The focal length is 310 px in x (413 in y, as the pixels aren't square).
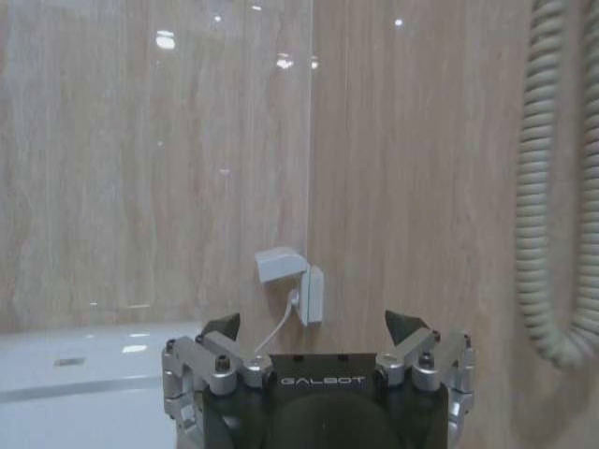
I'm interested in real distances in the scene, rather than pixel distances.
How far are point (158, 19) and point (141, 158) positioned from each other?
248 mm

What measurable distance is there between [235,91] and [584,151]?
666 millimetres

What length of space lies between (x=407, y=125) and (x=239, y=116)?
0.444 m

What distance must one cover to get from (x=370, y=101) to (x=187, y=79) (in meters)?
0.440

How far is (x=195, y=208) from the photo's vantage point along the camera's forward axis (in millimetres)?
700

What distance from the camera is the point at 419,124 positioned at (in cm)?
38.9

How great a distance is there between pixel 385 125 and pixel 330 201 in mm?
235

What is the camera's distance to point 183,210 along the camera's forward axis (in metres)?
0.695

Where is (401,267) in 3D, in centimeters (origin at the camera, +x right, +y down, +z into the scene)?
(13.7, 3.9, 42.6)

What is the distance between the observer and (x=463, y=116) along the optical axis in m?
0.316

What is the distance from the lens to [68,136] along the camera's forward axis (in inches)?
25.62

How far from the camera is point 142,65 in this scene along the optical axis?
0.687 meters

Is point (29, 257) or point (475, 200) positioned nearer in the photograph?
point (475, 200)

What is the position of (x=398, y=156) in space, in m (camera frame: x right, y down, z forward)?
(0.135, -0.080, 0.438)

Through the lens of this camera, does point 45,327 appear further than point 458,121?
Yes

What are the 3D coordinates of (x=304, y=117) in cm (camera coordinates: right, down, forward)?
(0.0, -21.3, 76.2)

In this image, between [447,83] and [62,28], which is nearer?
[447,83]

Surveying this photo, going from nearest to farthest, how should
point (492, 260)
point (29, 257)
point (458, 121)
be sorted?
point (492, 260)
point (458, 121)
point (29, 257)

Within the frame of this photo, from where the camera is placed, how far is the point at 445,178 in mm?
341

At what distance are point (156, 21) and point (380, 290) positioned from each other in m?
0.672

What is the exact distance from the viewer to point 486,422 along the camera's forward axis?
0.286m

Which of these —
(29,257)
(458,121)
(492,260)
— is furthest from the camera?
(29,257)

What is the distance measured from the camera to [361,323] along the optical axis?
0.551 m
